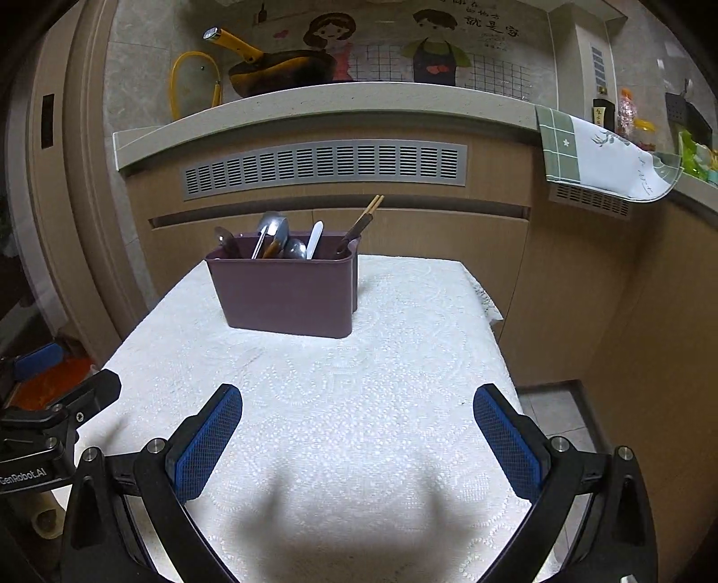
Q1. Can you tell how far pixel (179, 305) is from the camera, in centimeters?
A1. 40.6 centimeters.

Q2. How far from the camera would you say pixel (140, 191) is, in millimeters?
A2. 490 millimeters.

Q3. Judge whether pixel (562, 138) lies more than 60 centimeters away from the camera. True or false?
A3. False.

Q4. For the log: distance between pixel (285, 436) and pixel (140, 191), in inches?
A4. 26.7 inches.

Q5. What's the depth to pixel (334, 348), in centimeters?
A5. 32.3 centimeters.

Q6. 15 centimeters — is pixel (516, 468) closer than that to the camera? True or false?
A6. True.

